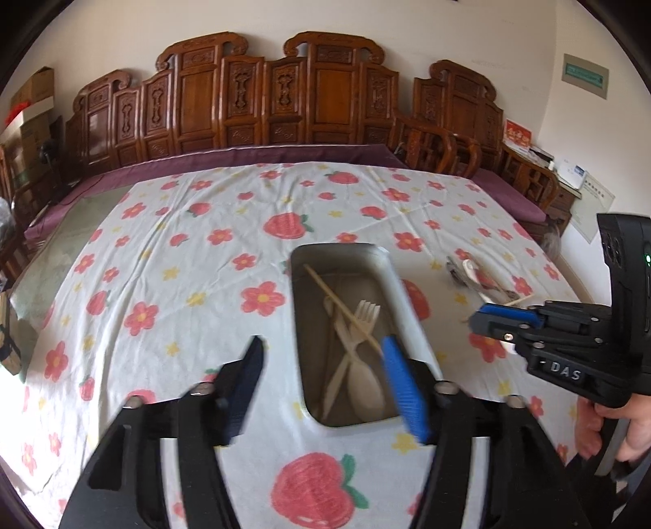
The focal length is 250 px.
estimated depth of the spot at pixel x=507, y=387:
23.0cm
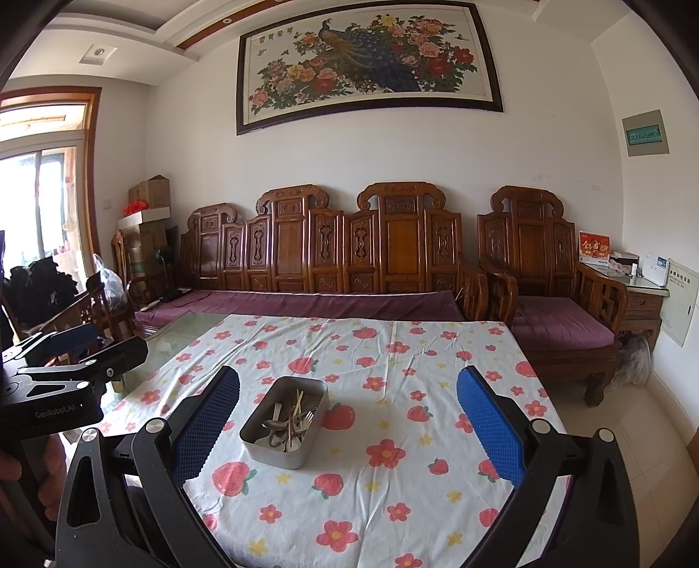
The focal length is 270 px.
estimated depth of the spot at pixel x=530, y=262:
132.2cm
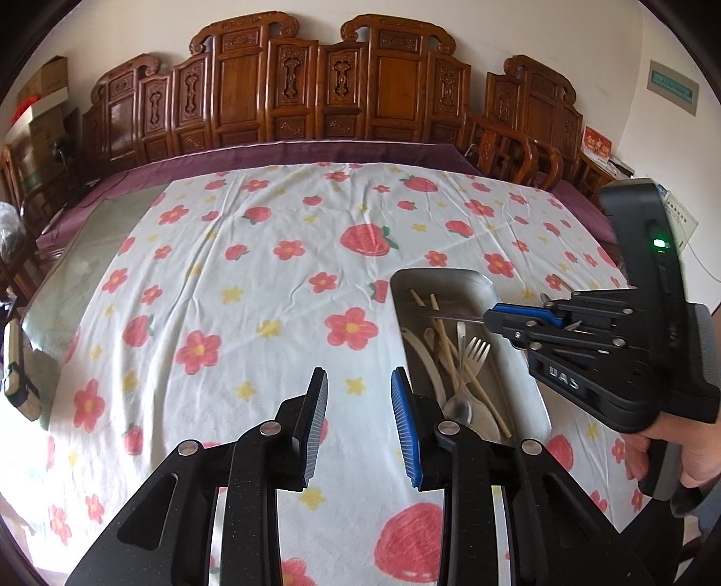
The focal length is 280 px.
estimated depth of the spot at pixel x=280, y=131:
101.7cm
